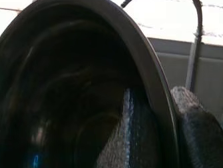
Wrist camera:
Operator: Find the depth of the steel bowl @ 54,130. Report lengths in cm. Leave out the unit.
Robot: 17.0
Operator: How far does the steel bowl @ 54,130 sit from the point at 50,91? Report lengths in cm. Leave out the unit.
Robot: 2.4
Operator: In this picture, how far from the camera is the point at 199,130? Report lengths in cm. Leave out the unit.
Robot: 6.7
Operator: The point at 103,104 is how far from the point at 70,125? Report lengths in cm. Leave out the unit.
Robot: 2.8
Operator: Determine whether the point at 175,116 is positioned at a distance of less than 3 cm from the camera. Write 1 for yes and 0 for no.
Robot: 0
